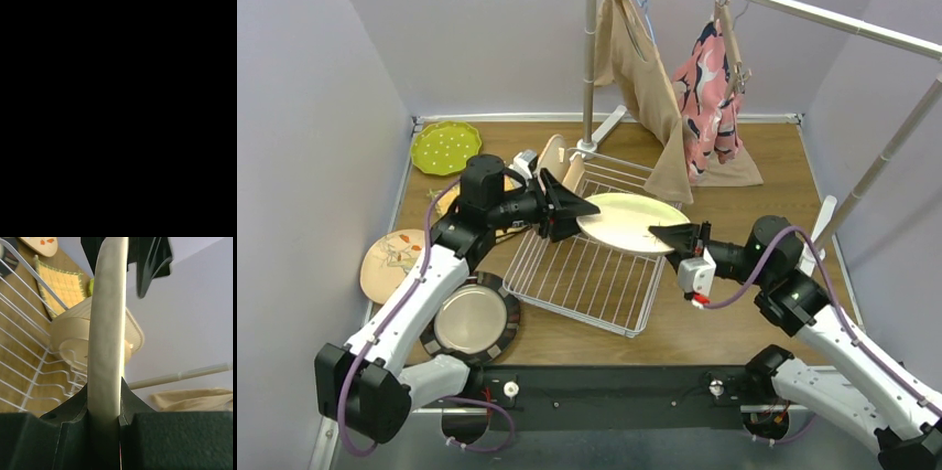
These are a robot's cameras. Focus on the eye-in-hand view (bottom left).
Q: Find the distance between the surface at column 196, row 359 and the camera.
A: Depth: 694 millimeters.
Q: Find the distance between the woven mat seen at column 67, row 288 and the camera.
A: Depth: 640 millimeters.
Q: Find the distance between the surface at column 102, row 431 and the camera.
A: Depth: 79 millimeters.
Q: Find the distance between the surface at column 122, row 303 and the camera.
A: Depth: 84 millimeters.
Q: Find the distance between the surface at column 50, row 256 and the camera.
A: Depth: 578 millimeters.
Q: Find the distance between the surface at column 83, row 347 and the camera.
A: Depth: 416 millimeters.
